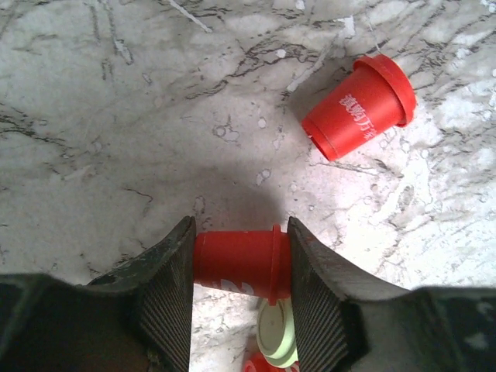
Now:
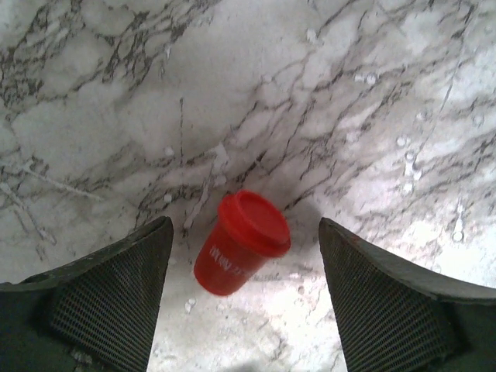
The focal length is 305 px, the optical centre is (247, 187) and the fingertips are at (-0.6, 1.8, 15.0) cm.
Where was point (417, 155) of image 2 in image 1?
out of view
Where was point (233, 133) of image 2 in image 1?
[366, 11]
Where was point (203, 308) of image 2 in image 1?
[275, 183]
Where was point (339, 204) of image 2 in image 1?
[431, 113]
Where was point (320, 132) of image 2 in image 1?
[438, 40]
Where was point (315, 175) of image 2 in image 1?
[421, 78]
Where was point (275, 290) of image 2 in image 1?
[351, 181]
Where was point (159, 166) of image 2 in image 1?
[284, 16]
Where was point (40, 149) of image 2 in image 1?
out of view
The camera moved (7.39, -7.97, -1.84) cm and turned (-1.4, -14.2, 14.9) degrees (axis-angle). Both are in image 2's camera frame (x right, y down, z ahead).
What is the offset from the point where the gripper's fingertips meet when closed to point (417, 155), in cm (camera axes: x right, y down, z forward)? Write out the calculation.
Match in image 1: out of view, so can't triangulate
Depth ≈ 14.2 cm
Right of the camera = (x - centre x) × depth / focal length = (417 - 247) × 14.2 / 305 = 7.9 cm
Down from the camera = (y - centre y) × depth / focal length = (155 - 187) × 14.2 / 305 = -1.5 cm
From the fingertips = (right, down, depth) - fingertips = (7.9, -1.5, 14.2) - (-0.6, 1.8, 15.0) = (8.5, -3.3, -0.8) cm
Would the fingertips close on that exact spot? no
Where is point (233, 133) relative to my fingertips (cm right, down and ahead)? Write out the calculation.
Match in image 1: (366, 11)
Lens distortion: small
With the camera's turn undone = (366, 11) rotated by (1.4, 14.2, -14.9) degrees = (405, -60)
Disparity in y = -60 - 133 = -193 px
Pixels from centre = -60 - 187 = -247 px
Depth = (focal length × move down - pixels from centre × move ahead) / disparity = (305 × (-7.97) - (-247) × (-1.84)) / (-193) = (-2430.85 - 454.48) / (-193) = -2885.33 / (-193) = 14.9 cm
Right of the camera = (x - centre x) × depth / focal length = (233 - 247) × 14.9 / 305 = -0.7 cm
Down from the camera = (y - centre y) × depth / focal length = (133 - 187) × 14.9 / 305 = -2.6 cm
From the fingertips = (right, down, depth) - fingertips = (-0.7, -2.6, 14.9) - (-0.6, 1.8, 15.0) = (-0.1, -4.4, -0.1) cm
Would the fingertips close on that exact spot? no
